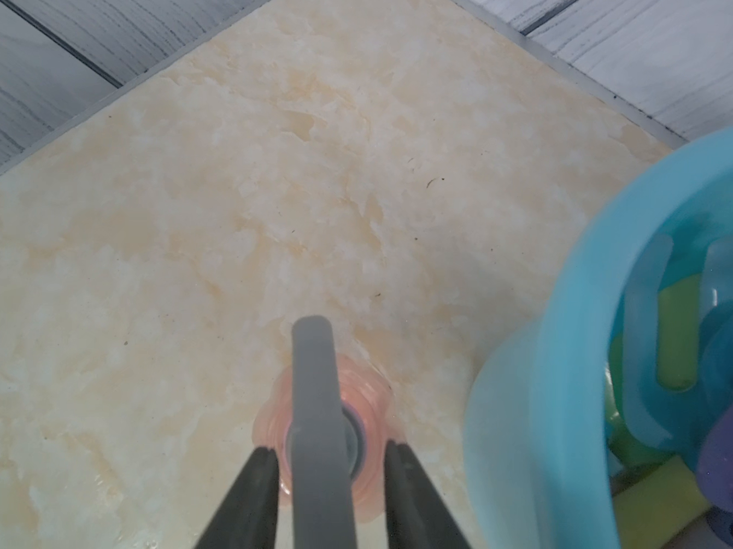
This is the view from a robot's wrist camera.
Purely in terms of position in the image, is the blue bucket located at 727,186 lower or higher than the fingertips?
The blue bucket located at 727,186 is higher in the image.

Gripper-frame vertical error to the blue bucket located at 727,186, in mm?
In the eye-in-hand camera, the up/down gap between the gripper's aim and the blue bucket located at 727,186 is 50 millimeters up.

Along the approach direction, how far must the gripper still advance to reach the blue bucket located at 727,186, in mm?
The approach-axis offset between the TCP and the blue bucket located at 727,186 is 51 millimeters.

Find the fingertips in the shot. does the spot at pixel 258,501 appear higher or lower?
In the shot, the spot at pixel 258,501 appears lower than the fingertips.

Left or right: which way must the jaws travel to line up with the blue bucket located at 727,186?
Measured against the claw, the blue bucket located at 727,186 lies right.

